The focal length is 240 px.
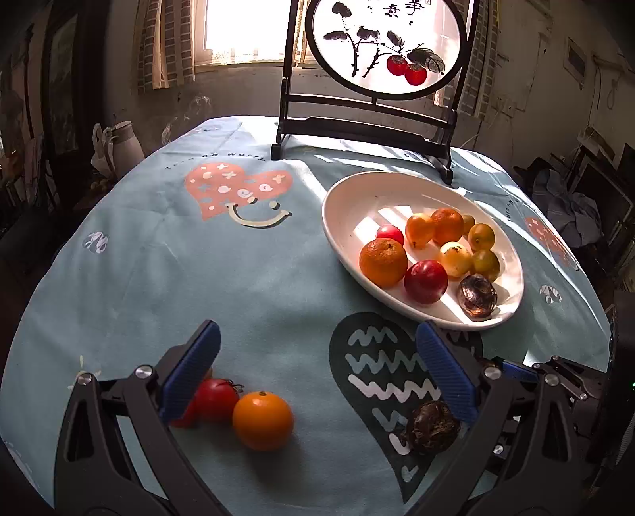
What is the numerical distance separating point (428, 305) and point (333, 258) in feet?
0.340

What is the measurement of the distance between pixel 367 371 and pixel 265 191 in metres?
0.253

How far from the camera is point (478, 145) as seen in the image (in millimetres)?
935

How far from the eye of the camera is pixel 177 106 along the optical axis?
0.887 m

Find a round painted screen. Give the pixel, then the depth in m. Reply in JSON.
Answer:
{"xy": [381, 48], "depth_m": 0.320}

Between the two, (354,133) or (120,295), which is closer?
(120,295)

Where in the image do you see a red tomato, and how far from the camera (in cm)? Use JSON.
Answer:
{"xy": [216, 399], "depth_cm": 12.0}

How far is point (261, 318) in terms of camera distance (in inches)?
7.43

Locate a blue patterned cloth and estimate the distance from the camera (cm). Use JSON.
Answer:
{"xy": [159, 278], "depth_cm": 19.7}

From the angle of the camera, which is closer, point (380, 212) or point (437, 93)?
point (380, 212)

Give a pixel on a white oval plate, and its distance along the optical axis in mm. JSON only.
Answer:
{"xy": [349, 199], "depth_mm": 296}

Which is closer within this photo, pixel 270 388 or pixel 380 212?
pixel 270 388

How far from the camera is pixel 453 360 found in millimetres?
75

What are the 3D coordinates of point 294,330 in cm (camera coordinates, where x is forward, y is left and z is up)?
(18.6, 1.8, -6.2)

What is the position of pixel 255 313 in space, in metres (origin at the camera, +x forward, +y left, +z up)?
(0.191, 0.051, -0.051)

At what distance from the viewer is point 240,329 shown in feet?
0.588

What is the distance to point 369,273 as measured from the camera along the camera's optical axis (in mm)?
204

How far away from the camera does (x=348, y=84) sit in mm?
386

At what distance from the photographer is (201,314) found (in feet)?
0.597

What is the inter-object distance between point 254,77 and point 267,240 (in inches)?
38.28

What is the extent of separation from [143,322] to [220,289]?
0.079 m
